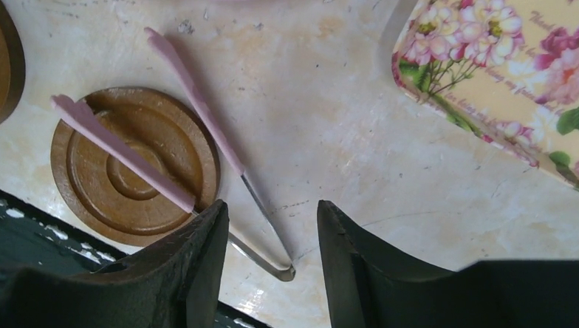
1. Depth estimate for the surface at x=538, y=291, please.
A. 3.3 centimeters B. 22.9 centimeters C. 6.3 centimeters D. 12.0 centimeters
A. 3.3 centimeters
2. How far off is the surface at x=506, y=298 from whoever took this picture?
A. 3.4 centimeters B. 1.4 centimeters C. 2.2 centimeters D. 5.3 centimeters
A. 3.4 centimeters
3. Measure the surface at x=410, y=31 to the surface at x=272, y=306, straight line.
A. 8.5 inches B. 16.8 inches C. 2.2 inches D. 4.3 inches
A. 8.5 inches
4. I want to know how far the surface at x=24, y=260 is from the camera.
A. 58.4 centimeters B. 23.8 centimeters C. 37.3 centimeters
B. 23.8 centimeters
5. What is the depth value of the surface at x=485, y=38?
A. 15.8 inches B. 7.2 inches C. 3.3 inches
B. 7.2 inches
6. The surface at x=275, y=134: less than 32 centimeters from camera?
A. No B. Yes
B. Yes
